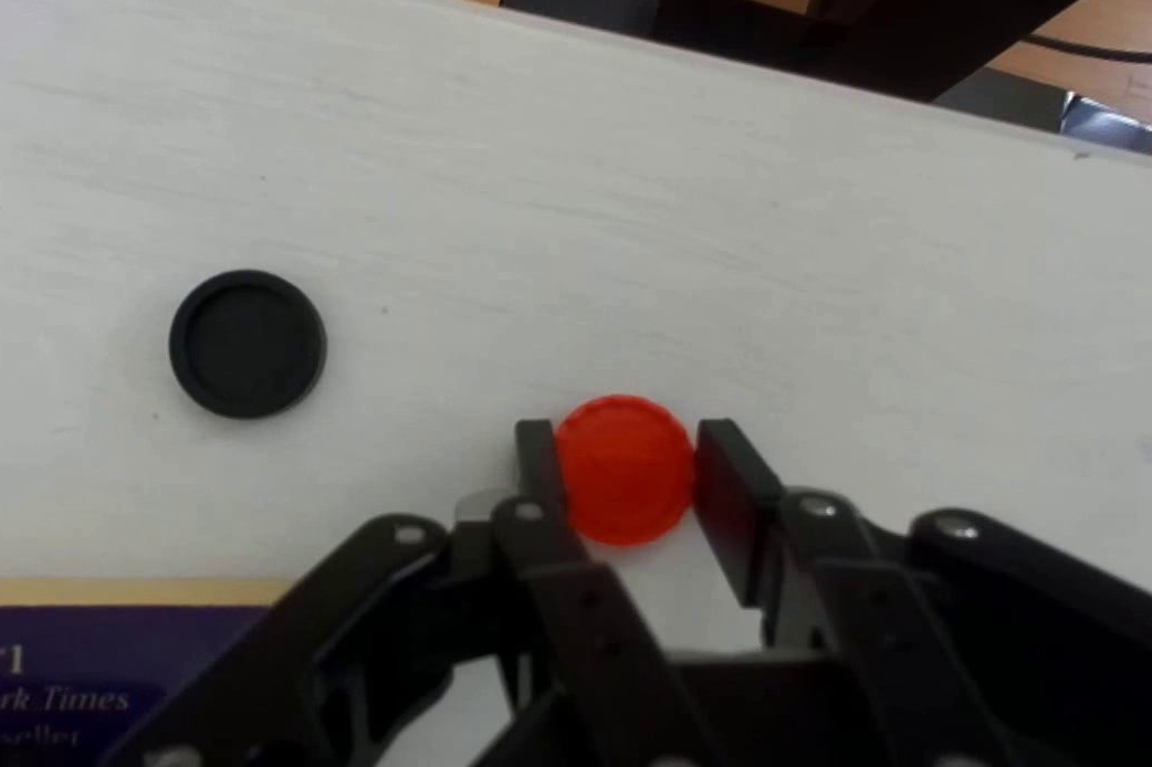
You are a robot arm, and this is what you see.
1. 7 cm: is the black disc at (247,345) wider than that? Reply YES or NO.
NO
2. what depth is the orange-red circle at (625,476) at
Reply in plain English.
Looks like 17 cm.
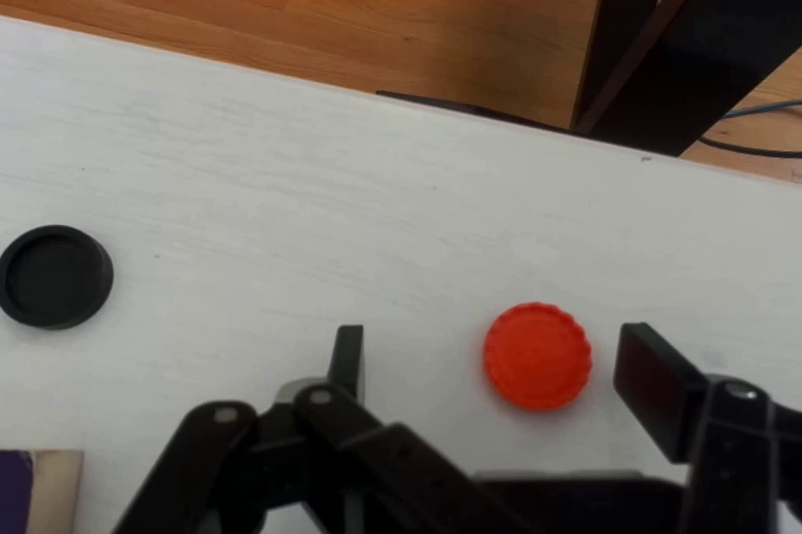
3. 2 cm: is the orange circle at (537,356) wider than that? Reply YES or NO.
YES
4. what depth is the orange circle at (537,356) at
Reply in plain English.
Looks like 17 cm.
